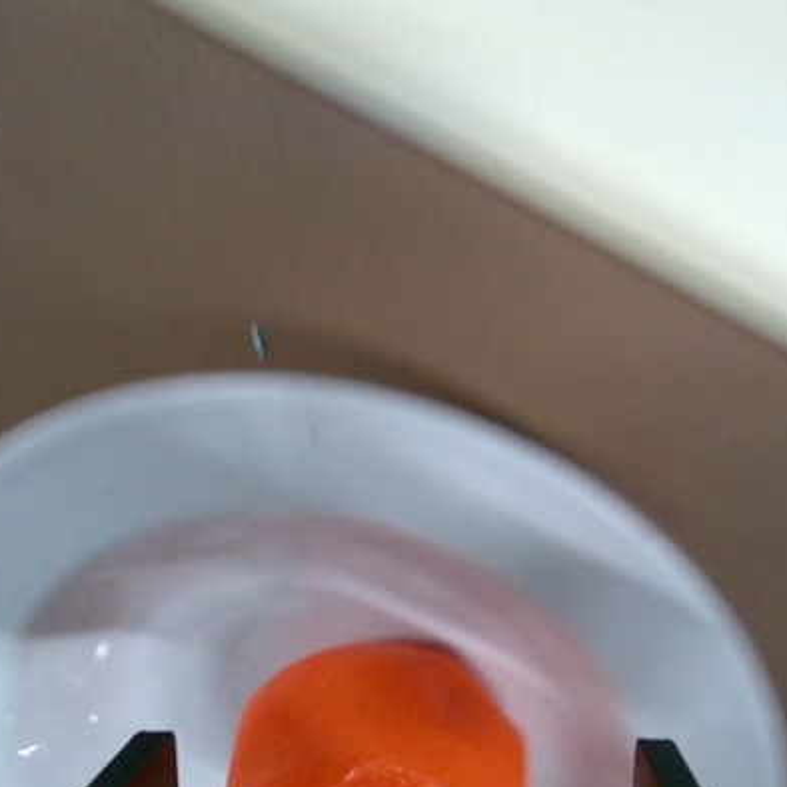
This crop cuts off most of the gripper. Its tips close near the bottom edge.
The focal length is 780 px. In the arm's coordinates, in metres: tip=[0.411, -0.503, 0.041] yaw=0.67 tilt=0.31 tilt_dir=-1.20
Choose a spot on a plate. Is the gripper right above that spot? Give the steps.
Plate: at (50, 520)
Spot straight below the gripper: (407, 780)
Gap right in the image ≈ -0.082 m
Gap up in the image ≈ 0.050 m
Image right, in the arm's axes = (cos(yaw), sin(yaw)) = (cos(0.67), sin(0.67)) = (0.784, 0.621)
Image up, in the arm's axes = (-sin(yaw), cos(yaw)) = (-0.621, 0.784)
Move = gap right × image right + gap up × image up = -0.082 × (0.784, 0.621) + 0.050 × (-0.621, 0.784) = (-0.095, -0.012) m
New position = tip + move = (0.411, -0.503) + (-0.095, -0.012) = (0.316, -0.515) m
Length of the move = √((-0.095)² + (-0.012)²) = 0.096 m
Lined up (within 0.02 m)? 0.096 ≥ 0.02, so no
